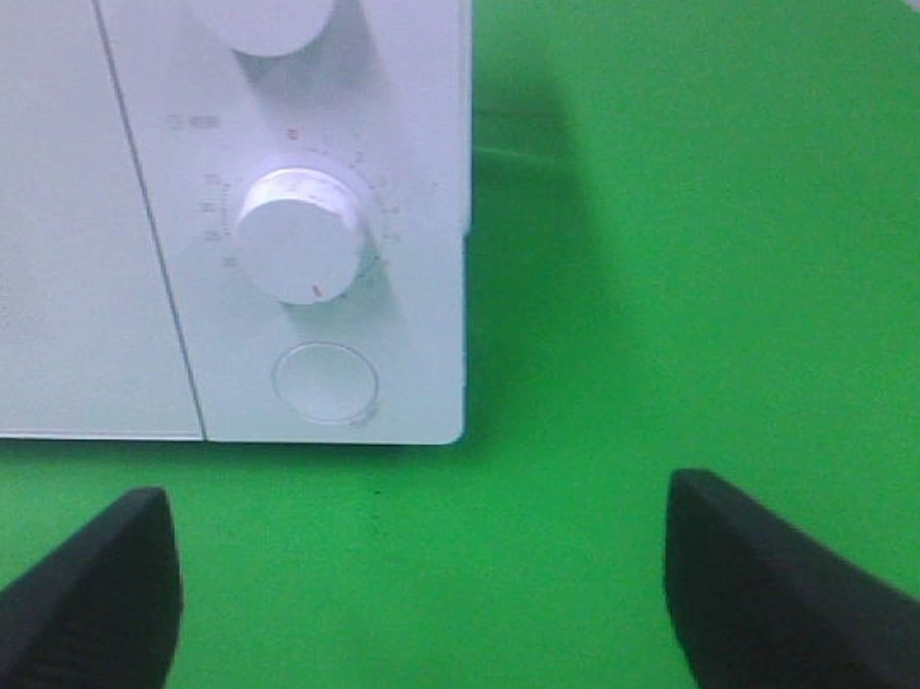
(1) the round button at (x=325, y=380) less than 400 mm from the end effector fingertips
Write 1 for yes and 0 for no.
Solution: 1
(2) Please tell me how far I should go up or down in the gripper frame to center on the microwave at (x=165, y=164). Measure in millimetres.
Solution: up by 25 mm
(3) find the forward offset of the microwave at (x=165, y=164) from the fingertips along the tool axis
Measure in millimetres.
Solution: 144 mm
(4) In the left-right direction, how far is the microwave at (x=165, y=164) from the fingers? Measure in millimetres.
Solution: left by 66 mm
